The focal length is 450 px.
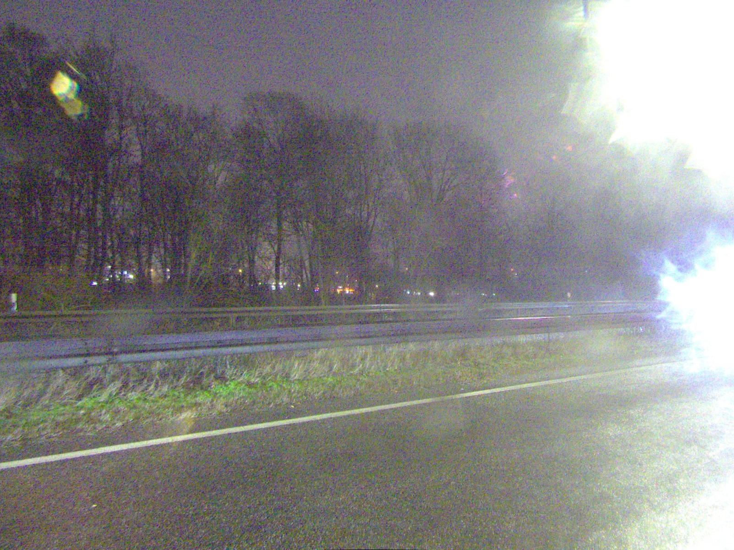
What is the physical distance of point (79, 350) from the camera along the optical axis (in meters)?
5.06

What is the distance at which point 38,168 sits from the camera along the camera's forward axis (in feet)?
81.6

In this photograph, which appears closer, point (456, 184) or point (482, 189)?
point (456, 184)

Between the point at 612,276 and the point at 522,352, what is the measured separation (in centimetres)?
3298

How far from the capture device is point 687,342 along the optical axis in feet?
33.9

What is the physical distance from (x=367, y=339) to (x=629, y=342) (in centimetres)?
666

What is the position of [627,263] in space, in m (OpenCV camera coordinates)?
(21.00, -0.90, 35.97)

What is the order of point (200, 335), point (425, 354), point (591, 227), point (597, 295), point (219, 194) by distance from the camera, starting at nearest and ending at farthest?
point (200, 335) < point (425, 354) < point (219, 194) < point (597, 295) < point (591, 227)

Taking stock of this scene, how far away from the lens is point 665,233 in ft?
107

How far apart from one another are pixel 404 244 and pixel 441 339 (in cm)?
1540

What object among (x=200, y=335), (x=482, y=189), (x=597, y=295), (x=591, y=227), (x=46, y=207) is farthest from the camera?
(x=591, y=227)

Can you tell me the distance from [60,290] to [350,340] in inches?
560

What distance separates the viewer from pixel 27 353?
483 centimetres

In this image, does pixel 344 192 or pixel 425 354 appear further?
pixel 344 192

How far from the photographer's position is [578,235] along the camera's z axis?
54503 millimetres

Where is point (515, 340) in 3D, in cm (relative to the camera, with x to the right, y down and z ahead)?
(303, 128, 913)

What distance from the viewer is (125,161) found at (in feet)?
123

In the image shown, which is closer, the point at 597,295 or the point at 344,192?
the point at 344,192

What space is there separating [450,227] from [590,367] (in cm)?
1591

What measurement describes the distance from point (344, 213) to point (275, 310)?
879 centimetres

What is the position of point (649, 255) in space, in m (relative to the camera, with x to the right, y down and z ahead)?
(21.30, -1.43, 33.56)

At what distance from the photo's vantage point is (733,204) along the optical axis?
14.2 m

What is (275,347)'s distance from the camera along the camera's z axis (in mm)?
6090
